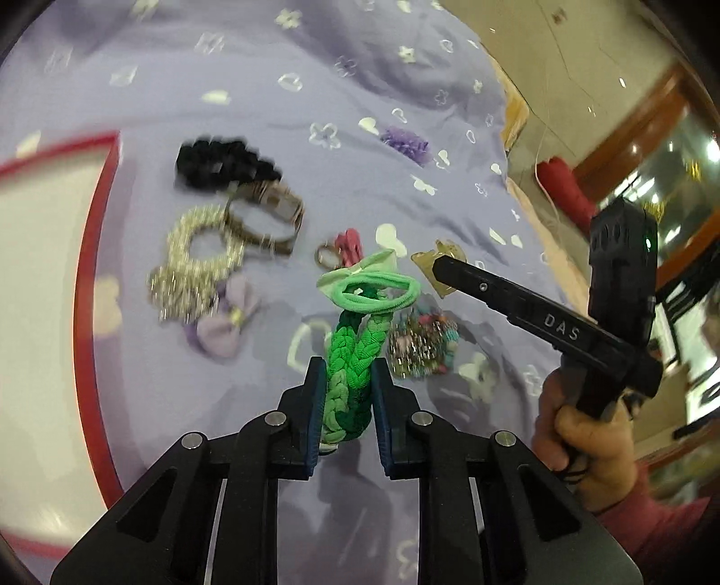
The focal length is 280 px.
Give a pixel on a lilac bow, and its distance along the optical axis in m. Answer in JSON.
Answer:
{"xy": [230, 324], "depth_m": 0.141}

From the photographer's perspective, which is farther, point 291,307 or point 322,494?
point 291,307

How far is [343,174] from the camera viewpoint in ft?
0.902

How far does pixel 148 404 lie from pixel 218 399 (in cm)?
3.9

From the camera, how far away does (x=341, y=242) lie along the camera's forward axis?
0.220 metres

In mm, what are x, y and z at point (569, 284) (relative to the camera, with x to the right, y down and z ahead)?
(814, -44, 777)

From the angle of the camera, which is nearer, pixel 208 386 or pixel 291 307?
pixel 208 386

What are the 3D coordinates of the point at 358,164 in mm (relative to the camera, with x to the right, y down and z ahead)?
(14, -155, 299)

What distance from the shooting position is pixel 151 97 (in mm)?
188

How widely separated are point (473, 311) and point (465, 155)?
0.511 metres

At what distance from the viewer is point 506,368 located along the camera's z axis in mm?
243

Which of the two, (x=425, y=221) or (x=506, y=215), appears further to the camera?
(x=506, y=215)

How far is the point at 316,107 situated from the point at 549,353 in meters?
0.469

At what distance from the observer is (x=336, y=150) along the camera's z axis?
292 millimetres

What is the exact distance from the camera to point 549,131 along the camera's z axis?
979 mm

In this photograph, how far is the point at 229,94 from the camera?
24.6 cm

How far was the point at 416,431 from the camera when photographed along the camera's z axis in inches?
2.88

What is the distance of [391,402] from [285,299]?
0.360 ft

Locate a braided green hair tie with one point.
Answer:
[351, 360]
